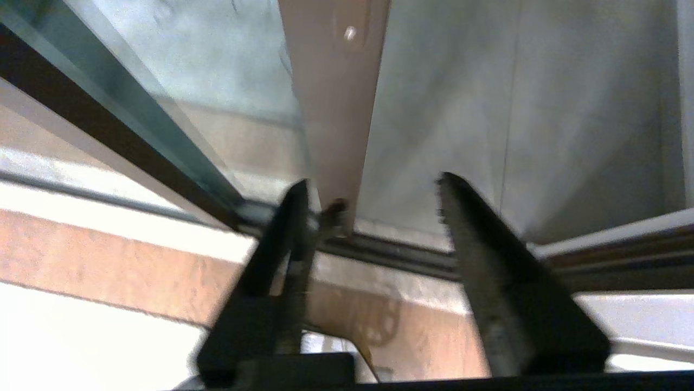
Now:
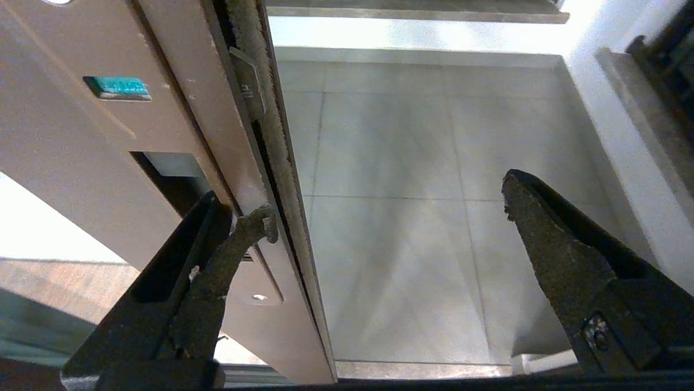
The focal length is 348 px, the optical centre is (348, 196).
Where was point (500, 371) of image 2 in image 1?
hidden
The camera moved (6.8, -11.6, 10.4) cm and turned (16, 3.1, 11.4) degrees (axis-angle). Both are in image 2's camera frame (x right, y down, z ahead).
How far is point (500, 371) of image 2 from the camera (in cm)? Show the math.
Match in image 1: hidden, so can't triangulate
Depth ~ 107.6 cm
